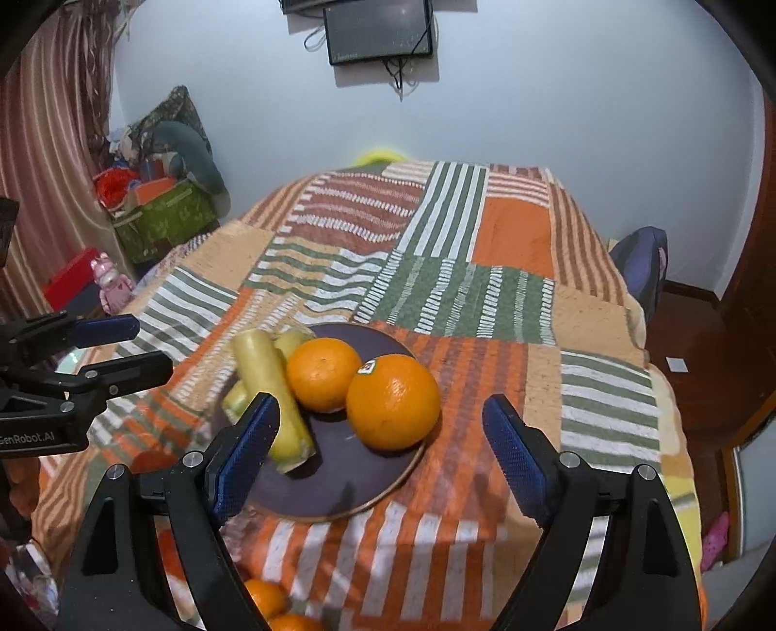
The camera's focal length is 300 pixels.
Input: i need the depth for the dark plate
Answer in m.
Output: Around 0.20 metres.
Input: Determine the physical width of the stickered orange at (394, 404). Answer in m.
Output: Maybe 0.06 metres.
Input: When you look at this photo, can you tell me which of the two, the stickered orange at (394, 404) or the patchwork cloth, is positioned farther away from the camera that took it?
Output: The patchwork cloth is more distant.
